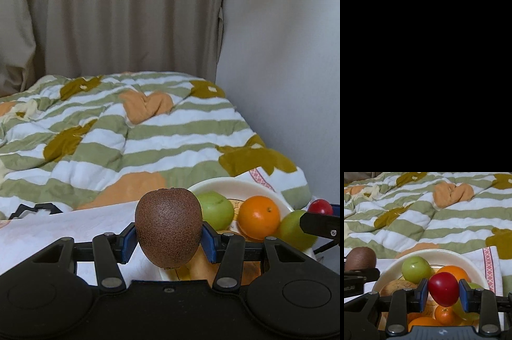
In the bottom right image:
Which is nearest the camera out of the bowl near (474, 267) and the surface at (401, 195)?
The closer one is the bowl near (474, 267).

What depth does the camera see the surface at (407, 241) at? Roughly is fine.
Depth: 64 centimetres.

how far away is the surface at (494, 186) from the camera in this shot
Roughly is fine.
It's about 78 centimetres away.

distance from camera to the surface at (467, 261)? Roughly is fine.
Roughly 27 centimetres from the viewpoint.

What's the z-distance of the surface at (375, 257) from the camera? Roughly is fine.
Roughly 23 centimetres.

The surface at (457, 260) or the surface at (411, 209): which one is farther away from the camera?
The surface at (411, 209), by depth.

